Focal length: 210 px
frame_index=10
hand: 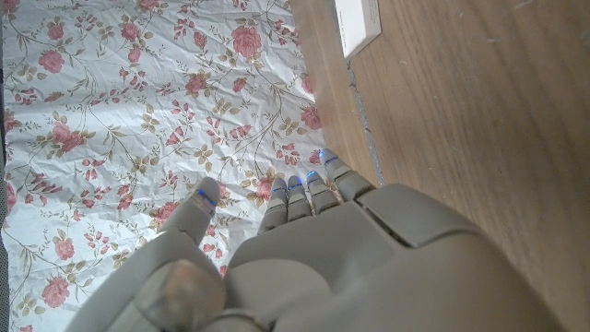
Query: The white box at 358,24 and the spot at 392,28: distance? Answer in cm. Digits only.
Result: 3.5
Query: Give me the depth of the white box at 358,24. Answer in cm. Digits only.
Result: 19.4
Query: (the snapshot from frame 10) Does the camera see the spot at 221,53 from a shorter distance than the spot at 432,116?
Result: nope
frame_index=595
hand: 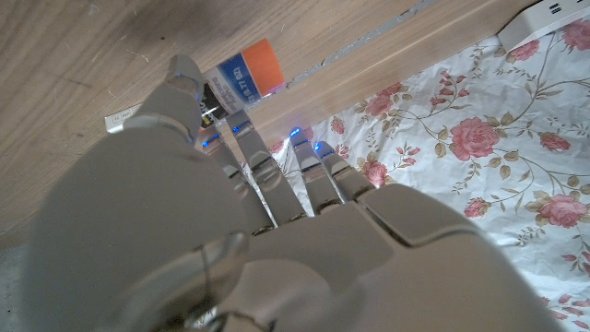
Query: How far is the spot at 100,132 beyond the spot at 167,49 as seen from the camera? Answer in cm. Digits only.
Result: 7.1
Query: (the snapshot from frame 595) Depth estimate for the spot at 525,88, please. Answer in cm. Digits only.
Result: 41.3
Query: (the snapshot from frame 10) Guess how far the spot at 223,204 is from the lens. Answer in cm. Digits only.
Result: 48.7
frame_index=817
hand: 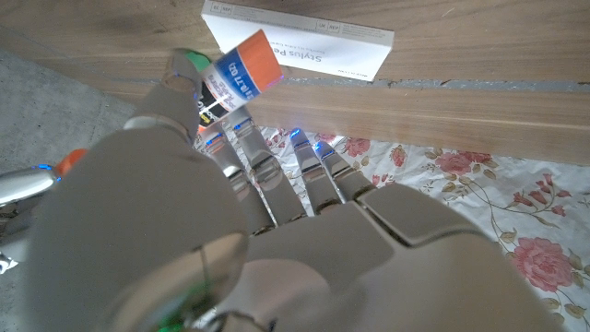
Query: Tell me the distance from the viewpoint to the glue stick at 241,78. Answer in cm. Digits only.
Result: 12.1
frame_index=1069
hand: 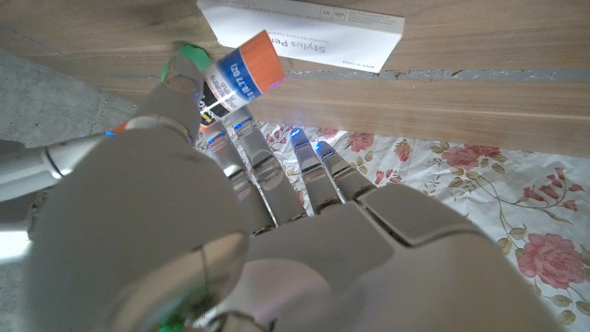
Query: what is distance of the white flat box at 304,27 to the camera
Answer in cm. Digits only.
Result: 19.1
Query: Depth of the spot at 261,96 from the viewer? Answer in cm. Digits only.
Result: 42.6
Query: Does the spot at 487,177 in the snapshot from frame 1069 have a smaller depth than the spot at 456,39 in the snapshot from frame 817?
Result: nope
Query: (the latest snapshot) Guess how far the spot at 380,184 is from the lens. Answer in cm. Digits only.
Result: 47.1
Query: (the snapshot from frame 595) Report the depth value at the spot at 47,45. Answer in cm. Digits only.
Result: 14.4
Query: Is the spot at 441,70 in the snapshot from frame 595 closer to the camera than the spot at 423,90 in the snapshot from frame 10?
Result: nope
